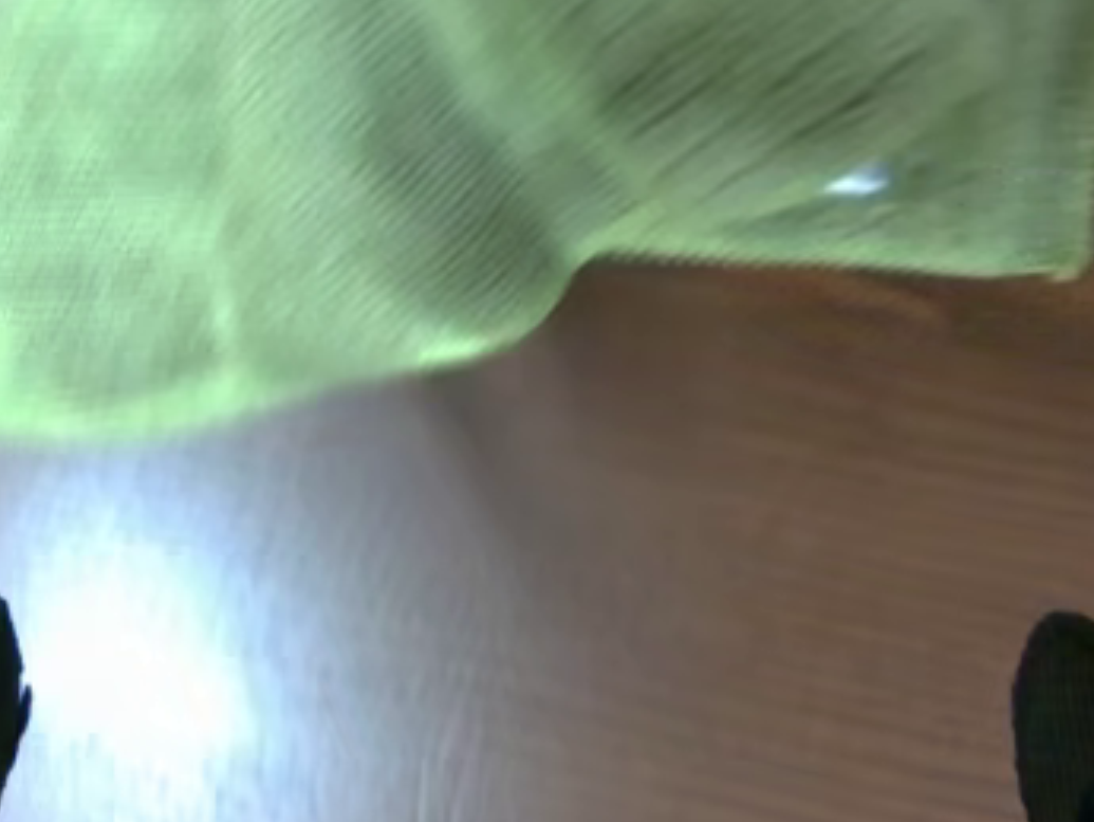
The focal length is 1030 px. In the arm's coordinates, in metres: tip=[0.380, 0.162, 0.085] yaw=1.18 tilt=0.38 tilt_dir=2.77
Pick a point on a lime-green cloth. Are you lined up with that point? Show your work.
Lime-green cloth: at (467, 14)
Where the gripper would land: (517, 473)
Gap right in the image ≈ -0.008 m
Gap up in the image ≈ 0.078 m
Image right, in the arm's axes = (cos(yaw), sin(yaw)) = (cos(1.18), sin(1.18)) = (0.381, 0.925)
Image up, in the arm's axes = (-sin(yaw), cos(yaw)) = (-0.925, 0.381)
Move = gap right * image right + gap up * image up = -0.008 * (0.381, 0.925) + 0.078 * (-0.925, 0.381) = (-0.075, 0.022) m
Goal = tip + move = (0.380, 0.162) + (-0.075, 0.022) = (0.305, 0.184) m
Distance to move = sqrt((-0.075)^2 + 0.022^2) = 0.078 m
Lined up (within 0.02 m)? 0.078 >= 0.02, so no
